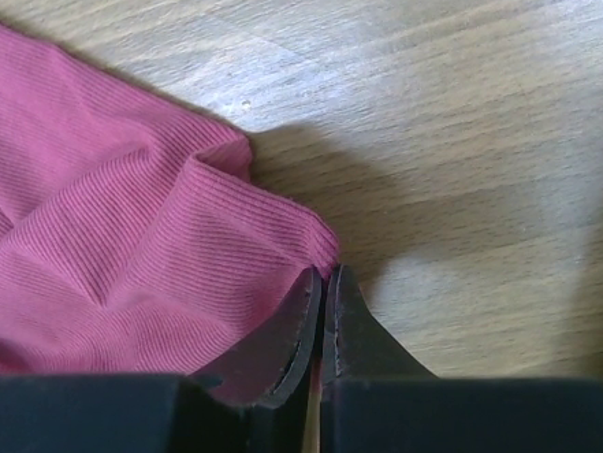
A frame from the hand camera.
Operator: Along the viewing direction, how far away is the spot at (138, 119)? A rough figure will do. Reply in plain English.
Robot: Relative to the camera, the spot at (138, 119) sits at a depth of 180 mm.
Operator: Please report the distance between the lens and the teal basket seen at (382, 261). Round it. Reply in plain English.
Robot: I can't see the teal basket here.
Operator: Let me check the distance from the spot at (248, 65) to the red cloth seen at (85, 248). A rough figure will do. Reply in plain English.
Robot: The spot at (248, 65) and the red cloth seen at (85, 248) sit about 81 mm from each other.
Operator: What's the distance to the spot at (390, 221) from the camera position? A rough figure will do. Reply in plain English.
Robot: Looking through the camera, the spot at (390, 221) is about 178 mm away.
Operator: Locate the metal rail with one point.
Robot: I can't find the metal rail in this picture.
